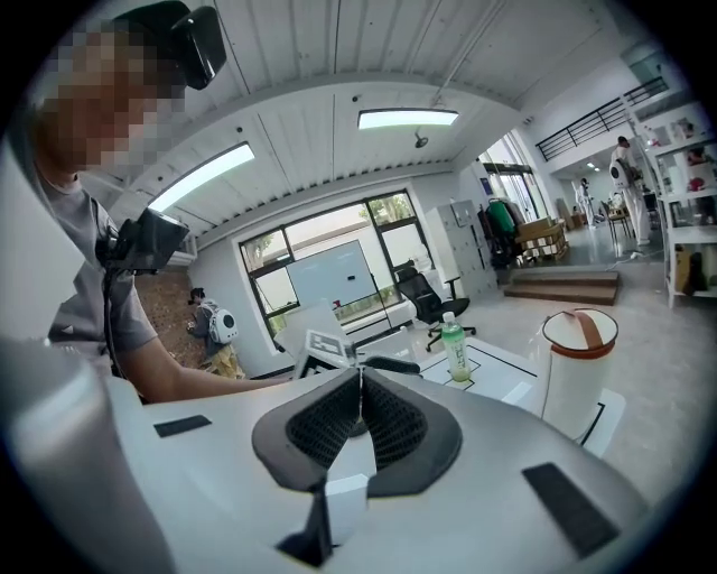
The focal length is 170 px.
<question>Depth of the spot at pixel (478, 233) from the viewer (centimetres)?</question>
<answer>268.4 centimetres.</answer>
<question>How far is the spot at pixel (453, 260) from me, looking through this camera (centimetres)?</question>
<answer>266.5 centimetres.</answer>
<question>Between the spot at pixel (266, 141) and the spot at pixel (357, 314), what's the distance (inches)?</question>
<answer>115.1 inches.</answer>
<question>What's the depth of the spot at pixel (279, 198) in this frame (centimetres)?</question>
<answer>257.8 centimetres.</answer>
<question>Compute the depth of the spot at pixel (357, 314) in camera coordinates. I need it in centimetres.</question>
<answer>316.8 centimetres.</answer>
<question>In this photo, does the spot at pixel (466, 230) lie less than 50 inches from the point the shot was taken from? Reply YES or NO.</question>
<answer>NO.</answer>
